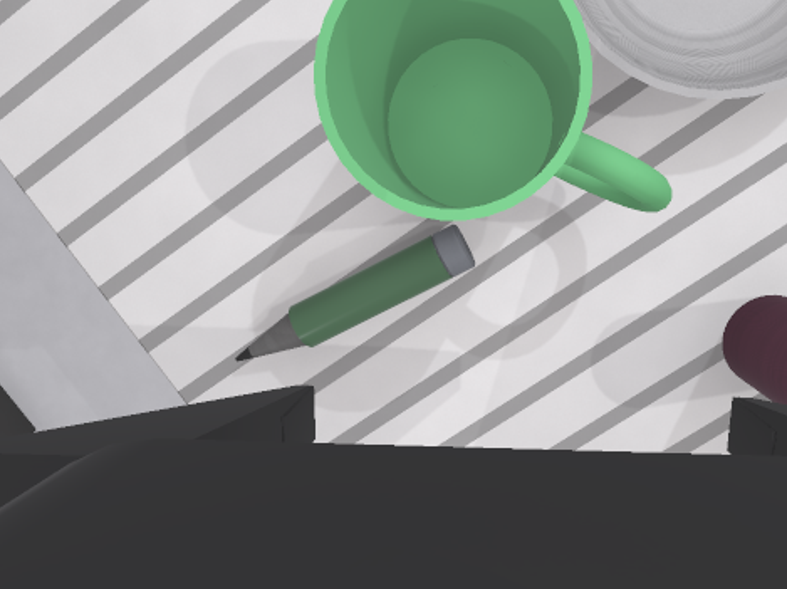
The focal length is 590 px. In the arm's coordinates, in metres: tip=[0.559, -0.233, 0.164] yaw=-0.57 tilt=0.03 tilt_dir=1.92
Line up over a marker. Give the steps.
Marker: pixel (368, 294)
Where the gripper would land: (514, 337)
Offset right in the picture: about -0.057 m
Offset up in the picture: about 0.019 m
Picture right, in the arm's axes = (cos(yaw), sin(yaw)) = (cos(-0.57), sin(-0.57)) = (0.842, -0.540)
Picture up, in the arm's axes = (-sin(yaw), cos(yaw)) = (0.540, 0.842)
Move = offset right * picture right + offset up * picture up = -0.057 * (0.842, -0.540) + 0.019 * (0.540, 0.842) = (-0.038, 0.047) m
Target = tip + move = (0.559, -0.233) + (-0.038, 0.047) = (0.521, -0.186) m
Distance to move = sqrt((-0.038)^2 + 0.047^2) = 0.060 m
Lined up before moving (within 0.02 m)? 0.060 >= 0.02, so no
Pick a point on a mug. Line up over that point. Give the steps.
Mug: pixel (465, 81)
Where the gripper would land: (514, 337)
Offset right in the picture: about -0.022 m
Offset up in the picture: about 0.101 m
Picture right, in the arm's axes = (cos(yaw), sin(yaw)) = (cos(-0.57), sin(-0.57)) = (0.842, -0.540)
Picture up, in the arm's axes = (-sin(yaw), cos(yaw)) = (0.540, 0.842)
Move = offset right * picture right + offset up * picture up = -0.022 * (0.842, -0.540) + 0.101 * (0.540, 0.842) = (0.036, 0.097) m
Target = tip + move = (0.559, -0.233) + (0.036, 0.097) = (0.595, -0.136) m
Distance to move = sqrt(0.036^2 + 0.097^2) = 0.103 m
Lined up before moving (within 0.02 m)? 0.103 >= 0.02, so no
